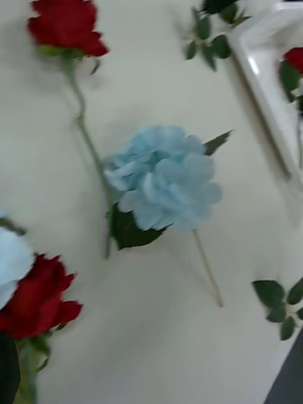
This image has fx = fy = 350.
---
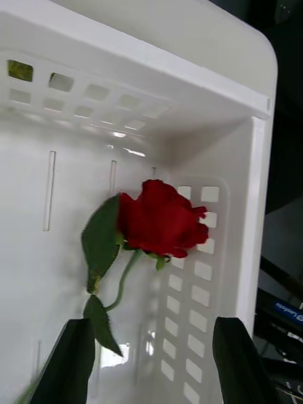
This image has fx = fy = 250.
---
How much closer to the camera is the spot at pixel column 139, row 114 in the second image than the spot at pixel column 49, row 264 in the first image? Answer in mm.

97 mm

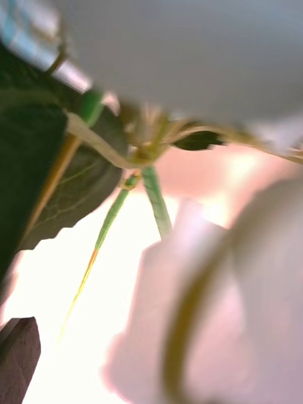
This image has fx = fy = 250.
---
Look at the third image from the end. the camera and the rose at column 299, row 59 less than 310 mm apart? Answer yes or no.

No

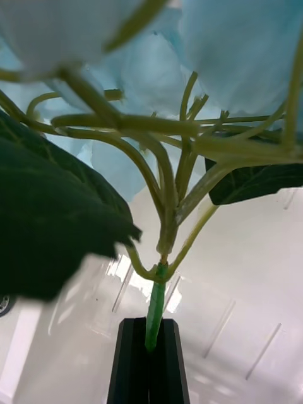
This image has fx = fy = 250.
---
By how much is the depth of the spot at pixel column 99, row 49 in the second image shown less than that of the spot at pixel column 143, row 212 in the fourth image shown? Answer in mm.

109 mm

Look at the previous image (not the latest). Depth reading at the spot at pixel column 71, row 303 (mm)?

185 mm

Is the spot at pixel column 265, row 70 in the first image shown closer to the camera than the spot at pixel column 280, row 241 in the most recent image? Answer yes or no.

No

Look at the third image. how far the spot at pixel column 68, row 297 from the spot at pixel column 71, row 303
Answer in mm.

7 mm

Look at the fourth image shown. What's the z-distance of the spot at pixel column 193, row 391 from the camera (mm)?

262 mm

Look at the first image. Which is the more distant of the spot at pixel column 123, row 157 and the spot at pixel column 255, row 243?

The spot at pixel column 255, row 243

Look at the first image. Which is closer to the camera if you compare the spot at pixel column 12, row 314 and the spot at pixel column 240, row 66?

The spot at pixel column 12, row 314

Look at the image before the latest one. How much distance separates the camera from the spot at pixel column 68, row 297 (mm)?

183 mm

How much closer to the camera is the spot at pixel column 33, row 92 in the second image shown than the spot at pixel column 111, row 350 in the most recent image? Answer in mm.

93 mm

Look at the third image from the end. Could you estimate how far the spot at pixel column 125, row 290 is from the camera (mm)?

272 mm

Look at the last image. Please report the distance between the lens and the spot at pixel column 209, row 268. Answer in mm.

247 mm

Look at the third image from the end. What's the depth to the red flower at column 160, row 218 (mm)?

208 mm

